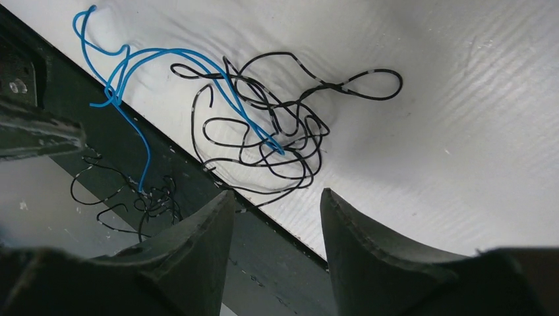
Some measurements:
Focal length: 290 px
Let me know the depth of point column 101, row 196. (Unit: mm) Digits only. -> 296
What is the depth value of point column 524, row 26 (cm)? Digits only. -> 10.7
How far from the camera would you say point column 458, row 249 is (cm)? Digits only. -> 15.6
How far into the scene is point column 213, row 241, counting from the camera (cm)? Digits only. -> 9.8
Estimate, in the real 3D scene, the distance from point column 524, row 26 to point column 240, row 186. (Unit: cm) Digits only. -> 17.2
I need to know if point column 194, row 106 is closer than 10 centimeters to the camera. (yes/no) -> no
